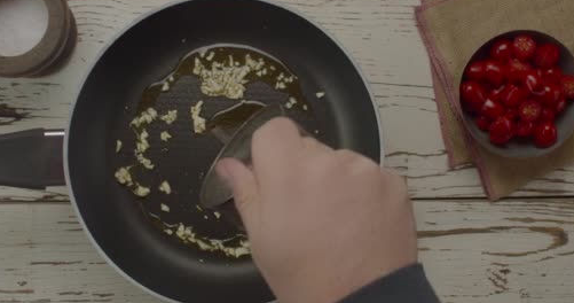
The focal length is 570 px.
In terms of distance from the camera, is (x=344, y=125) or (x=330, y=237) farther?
(x=344, y=125)

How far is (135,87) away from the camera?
0.73 metres

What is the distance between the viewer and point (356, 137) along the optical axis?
0.73m

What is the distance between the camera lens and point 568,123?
698 mm

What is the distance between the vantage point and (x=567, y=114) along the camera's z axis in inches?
27.7

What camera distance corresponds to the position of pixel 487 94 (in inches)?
27.1

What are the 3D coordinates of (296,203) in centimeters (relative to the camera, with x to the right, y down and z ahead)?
(1, 4, 45)

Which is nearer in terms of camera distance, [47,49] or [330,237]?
[330,237]

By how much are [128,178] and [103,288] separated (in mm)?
142

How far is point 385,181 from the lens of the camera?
47 centimetres

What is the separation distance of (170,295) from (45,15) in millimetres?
374

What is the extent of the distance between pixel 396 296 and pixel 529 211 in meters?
0.37

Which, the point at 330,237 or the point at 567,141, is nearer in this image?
the point at 330,237

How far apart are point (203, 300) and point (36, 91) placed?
1.10 ft

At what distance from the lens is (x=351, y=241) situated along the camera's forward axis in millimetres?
445

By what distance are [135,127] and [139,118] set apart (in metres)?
0.01

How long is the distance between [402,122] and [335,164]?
291 millimetres

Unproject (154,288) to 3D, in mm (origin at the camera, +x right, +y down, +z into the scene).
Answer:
(-159, 164, 677)

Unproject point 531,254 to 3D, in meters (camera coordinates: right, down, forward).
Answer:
(0.31, 0.13, 0.74)

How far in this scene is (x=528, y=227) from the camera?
0.73m

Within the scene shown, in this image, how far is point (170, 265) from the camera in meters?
0.72
